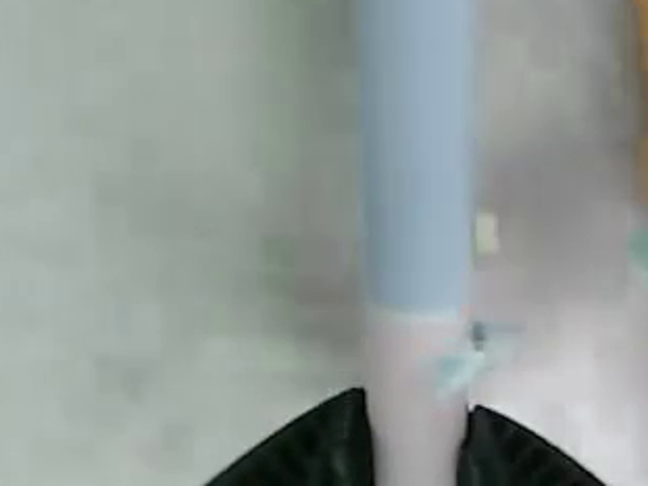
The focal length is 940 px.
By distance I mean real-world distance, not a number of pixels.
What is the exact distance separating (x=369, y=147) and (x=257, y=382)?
0.041 metres

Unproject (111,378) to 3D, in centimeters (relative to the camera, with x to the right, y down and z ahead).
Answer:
(-2.9, 1.9, 13.5)

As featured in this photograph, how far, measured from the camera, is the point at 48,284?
13.1cm

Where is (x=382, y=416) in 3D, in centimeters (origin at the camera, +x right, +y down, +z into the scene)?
(0.7, 2.2, 11.9)

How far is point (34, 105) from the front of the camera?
4.82 inches

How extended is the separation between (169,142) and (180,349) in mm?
29

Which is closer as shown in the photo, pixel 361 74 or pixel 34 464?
pixel 361 74

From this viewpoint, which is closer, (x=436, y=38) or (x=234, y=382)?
(x=436, y=38)

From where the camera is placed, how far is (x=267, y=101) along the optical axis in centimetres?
11.8

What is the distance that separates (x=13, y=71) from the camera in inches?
4.77

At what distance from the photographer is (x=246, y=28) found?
0.115 m

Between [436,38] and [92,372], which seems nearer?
[436,38]

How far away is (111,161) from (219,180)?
0.013m

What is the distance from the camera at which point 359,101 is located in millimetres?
110

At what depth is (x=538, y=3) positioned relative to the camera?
11.2 cm

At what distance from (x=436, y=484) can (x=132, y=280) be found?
4.9 cm

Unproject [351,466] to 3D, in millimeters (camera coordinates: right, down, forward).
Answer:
(3, 28, 116)

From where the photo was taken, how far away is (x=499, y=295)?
0.127 m

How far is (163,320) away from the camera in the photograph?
5.14 inches

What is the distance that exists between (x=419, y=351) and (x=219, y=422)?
3.6 cm

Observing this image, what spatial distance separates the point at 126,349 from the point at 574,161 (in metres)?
0.066
